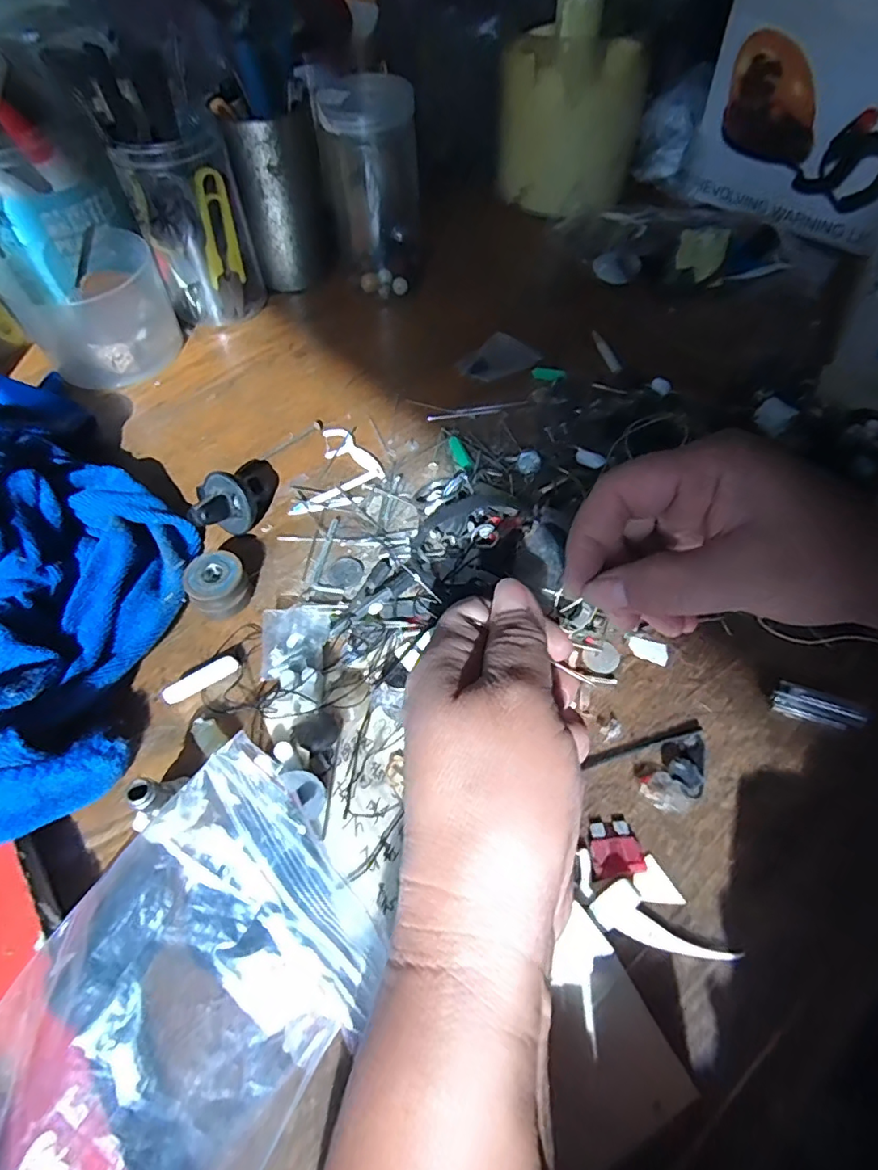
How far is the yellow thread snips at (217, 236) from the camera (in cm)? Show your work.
Edges: (206, 166), (236, 322)
Actual span: about 11.4 cm
Span in the image = sqrt((236 - 206)^2 + (322 - 166)^2) = 159 px
Focal length: about 560 px
Distance from the camera = focal length * actual span / span in the image = 560 * 11.4 / 159 = 40.2 cm
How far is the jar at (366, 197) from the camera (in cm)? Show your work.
Edges: (362, 72), (376, 293)
Actual span: about 16.6 cm
Span in the image = sqrt((376 - 362)^2 + (293 - 72)^2) = 221 px
Distance from the camera = focal length * actual span / span in the image = 560 * 16.6 / 221 = 42.1 cm
